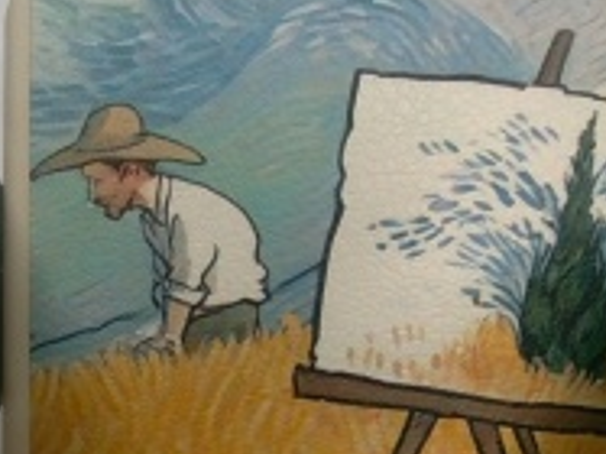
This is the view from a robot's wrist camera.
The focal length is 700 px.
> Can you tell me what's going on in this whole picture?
It's a close-up of an illustration in a swirling, brushstroke-heavy style. A bearded man in a wide-brimmed hat and white shirt bends over in a golden field, while an easel on the right holds a canvas with a dark green tree and blue strokes. Blue and green swirls fill the background.
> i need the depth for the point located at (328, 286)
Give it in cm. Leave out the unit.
8.7
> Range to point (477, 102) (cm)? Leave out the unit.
9.3
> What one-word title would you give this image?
Painter
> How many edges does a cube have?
Twelve edges
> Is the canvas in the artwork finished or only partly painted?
Only partly painted
